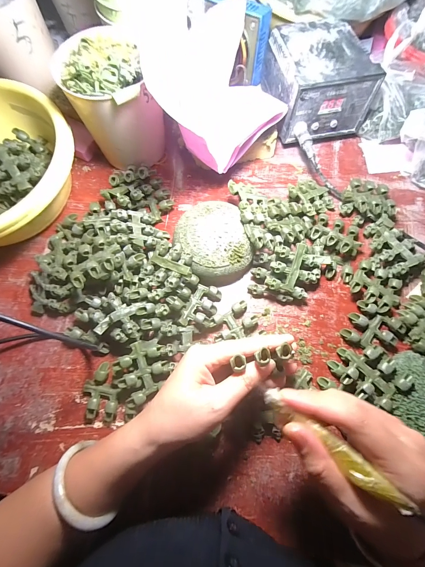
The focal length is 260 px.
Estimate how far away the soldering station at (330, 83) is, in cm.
37.8
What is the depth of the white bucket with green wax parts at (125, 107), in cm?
34.1
